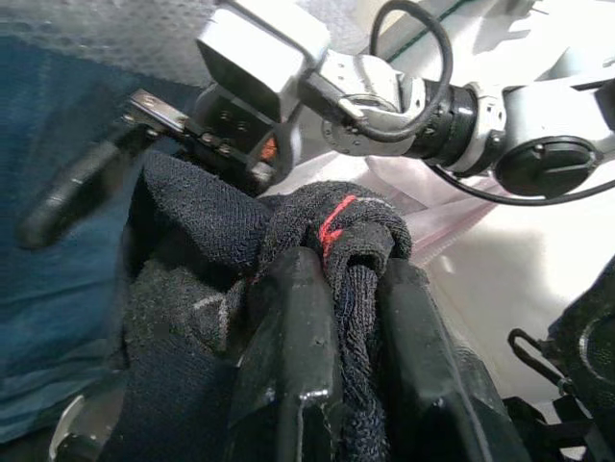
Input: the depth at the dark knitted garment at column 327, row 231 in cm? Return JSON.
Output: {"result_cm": 9.1}
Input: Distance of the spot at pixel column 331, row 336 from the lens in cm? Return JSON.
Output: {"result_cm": 6.4}
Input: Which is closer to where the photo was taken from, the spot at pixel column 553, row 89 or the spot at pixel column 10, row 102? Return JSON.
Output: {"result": "spot at pixel column 10, row 102"}
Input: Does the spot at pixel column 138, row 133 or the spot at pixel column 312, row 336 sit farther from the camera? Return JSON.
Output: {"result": "spot at pixel column 138, row 133"}
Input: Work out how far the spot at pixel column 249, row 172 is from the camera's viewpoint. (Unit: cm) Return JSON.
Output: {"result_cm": 19.2}
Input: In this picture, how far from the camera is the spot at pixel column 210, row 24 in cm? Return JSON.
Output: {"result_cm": 14.5}
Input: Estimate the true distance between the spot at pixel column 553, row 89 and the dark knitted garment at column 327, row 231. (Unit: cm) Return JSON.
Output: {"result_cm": 23.4}
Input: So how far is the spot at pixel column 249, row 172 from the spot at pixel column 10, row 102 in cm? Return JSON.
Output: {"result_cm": 12.8}
